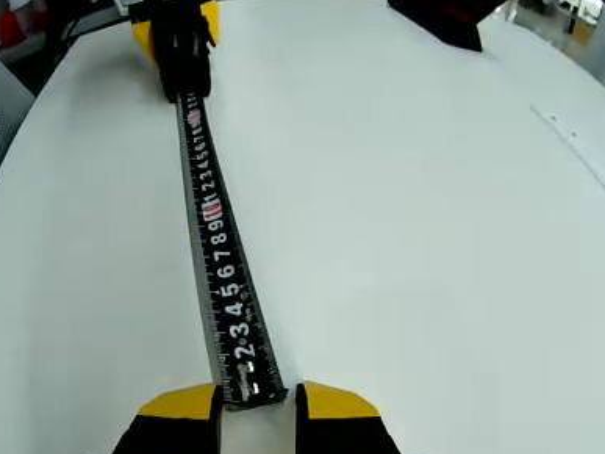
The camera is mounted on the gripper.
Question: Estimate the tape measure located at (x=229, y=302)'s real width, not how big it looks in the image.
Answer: Approx. 26 mm

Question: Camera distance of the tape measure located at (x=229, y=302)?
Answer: Approx. 146 mm

